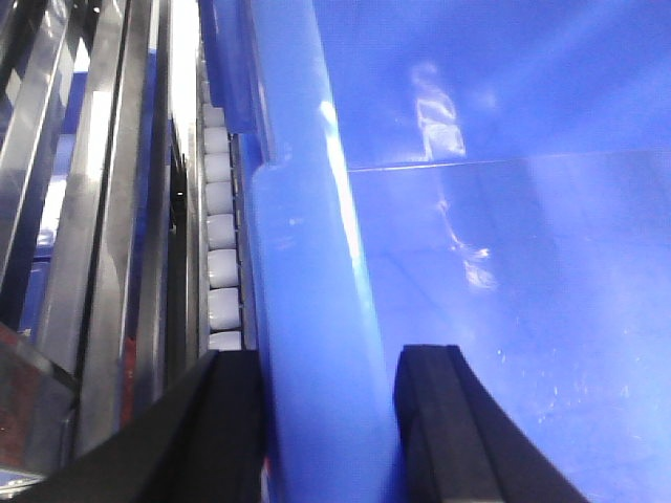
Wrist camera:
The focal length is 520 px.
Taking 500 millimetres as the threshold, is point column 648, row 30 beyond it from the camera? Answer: No
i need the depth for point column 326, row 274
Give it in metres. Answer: Roughly 0.098 metres
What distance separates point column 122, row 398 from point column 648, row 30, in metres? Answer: Roughly 0.355 metres
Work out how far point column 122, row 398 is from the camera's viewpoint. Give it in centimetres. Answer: Roughly 32.9 centimetres
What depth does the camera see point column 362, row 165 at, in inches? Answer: Roughly 13.0 inches
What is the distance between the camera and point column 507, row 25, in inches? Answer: Roughly 9.3 inches
